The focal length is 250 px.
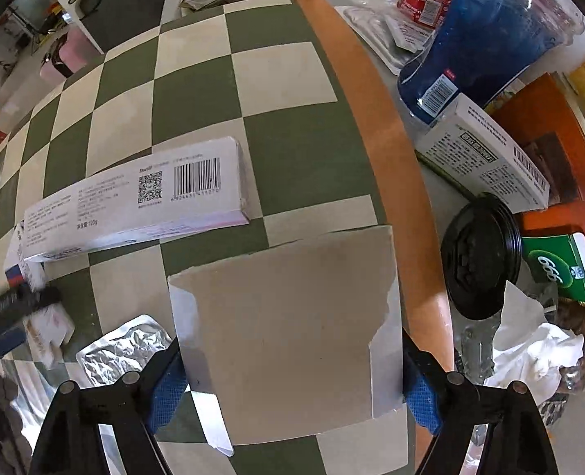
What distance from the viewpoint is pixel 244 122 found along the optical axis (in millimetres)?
161

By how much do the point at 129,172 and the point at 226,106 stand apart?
0.085 meters

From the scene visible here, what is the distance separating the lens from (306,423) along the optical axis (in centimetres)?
7.2

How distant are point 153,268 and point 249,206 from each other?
78mm

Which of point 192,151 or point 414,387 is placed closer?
point 414,387

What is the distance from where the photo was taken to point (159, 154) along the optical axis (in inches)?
5.98

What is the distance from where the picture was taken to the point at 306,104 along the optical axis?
164 millimetres

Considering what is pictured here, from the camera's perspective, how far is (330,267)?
0.078 meters

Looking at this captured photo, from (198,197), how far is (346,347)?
11.9cm

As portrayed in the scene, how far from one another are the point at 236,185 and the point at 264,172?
2.3 centimetres

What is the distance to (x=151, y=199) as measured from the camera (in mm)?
146

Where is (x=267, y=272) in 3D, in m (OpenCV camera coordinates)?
(-0.008, 0.011, 0.077)

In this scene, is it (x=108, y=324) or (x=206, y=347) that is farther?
(x=108, y=324)

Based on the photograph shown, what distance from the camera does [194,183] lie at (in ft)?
0.483

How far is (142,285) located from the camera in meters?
0.149

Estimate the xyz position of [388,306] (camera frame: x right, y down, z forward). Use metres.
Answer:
(0.032, 0.023, 0.078)

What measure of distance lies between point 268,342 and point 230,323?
0.045 ft

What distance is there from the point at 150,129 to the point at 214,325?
6.49 inches

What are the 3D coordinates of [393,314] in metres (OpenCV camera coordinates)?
(0.034, 0.026, 0.078)

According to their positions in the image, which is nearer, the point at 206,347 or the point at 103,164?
the point at 206,347

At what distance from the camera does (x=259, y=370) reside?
75 mm
